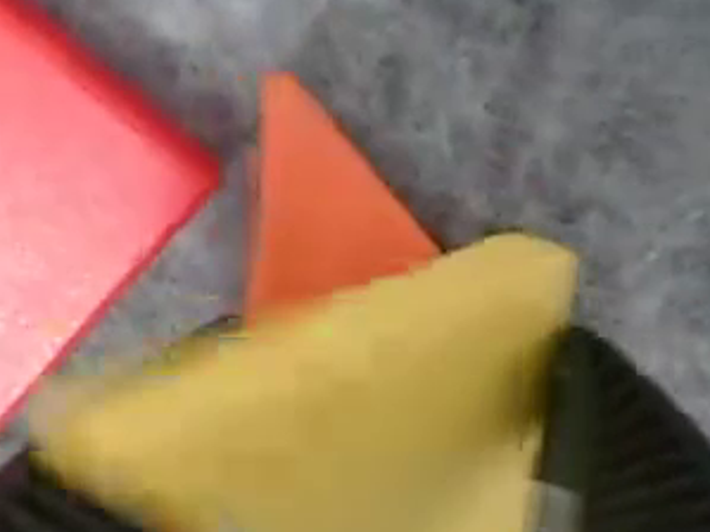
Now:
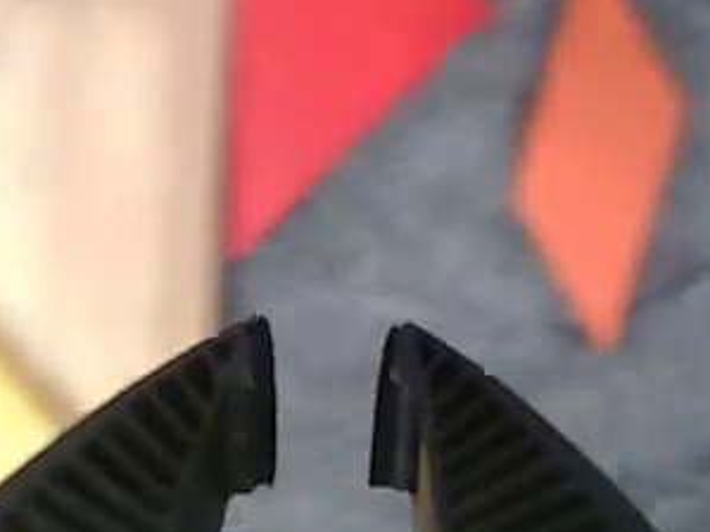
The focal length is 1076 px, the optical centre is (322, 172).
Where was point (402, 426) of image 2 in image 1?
on the gripper
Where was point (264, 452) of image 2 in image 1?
on the gripper
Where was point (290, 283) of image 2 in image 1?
out of view
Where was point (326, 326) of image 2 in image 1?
out of view
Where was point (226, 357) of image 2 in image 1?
on the gripper
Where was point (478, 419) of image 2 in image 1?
on the gripper
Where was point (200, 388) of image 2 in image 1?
on the gripper
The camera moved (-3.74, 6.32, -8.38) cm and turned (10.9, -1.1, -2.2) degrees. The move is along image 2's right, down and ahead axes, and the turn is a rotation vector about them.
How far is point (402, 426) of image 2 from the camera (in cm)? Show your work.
Same point in image 1: it moves with the camera, so can't triangulate
Depth by eye ~ 11.7 cm
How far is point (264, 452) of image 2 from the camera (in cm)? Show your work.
Same point in image 1: it moves with the camera, so can't triangulate
Depth by eye ~ 11.8 cm
